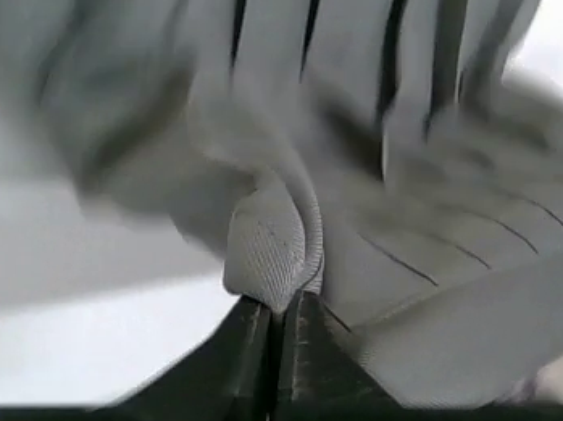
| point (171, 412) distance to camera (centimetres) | 7.7 |
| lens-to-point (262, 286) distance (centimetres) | 13.4 |
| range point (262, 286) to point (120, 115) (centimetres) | 16.0 |
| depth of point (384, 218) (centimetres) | 29.7 |
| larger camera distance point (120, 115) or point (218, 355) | point (120, 115) |
